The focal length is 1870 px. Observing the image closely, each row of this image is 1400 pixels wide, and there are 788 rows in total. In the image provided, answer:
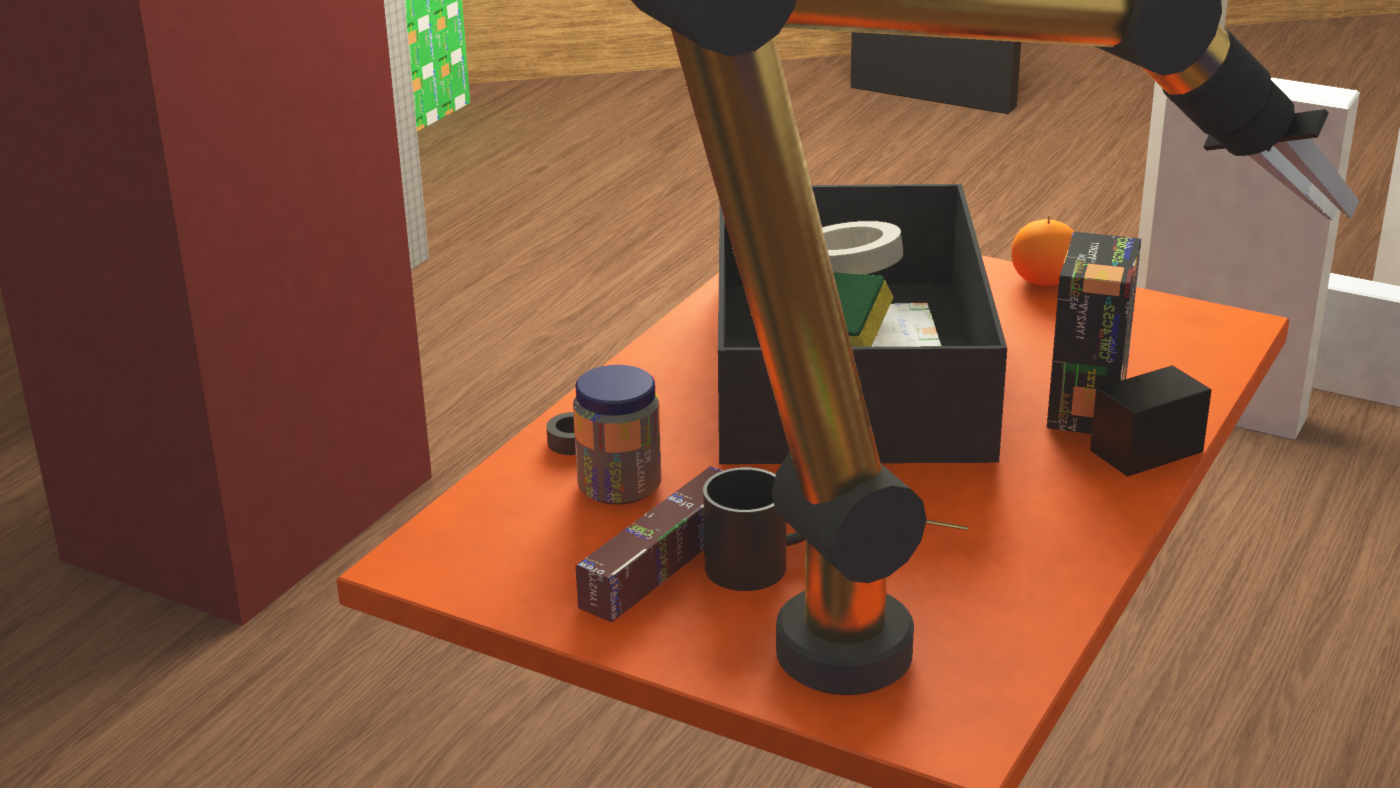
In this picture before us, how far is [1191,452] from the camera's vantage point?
68.35 inches

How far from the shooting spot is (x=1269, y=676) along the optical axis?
2886 mm

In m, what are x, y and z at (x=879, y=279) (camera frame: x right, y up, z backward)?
(0.175, 0.112, -1.825)

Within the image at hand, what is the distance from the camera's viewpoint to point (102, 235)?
2.783 meters

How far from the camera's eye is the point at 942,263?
204.9 centimetres

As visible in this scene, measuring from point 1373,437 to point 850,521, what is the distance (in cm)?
244.3

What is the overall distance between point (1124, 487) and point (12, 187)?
6.145 feet

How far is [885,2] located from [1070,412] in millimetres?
661

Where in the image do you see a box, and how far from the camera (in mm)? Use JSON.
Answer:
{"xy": [1150, 420], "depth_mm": 1690}

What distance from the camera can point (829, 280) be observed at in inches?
50.36

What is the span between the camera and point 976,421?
5.622 ft

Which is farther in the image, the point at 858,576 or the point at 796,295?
the point at 858,576

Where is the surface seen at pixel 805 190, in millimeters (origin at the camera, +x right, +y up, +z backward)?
(70, 134, -1234)

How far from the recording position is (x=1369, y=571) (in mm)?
3129

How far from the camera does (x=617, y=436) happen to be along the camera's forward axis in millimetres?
1640

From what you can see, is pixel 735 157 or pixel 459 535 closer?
pixel 735 157

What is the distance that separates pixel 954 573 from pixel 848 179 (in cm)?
314.6

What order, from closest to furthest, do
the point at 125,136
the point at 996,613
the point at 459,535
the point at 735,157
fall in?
the point at 735,157 < the point at 996,613 < the point at 459,535 < the point at 125,136
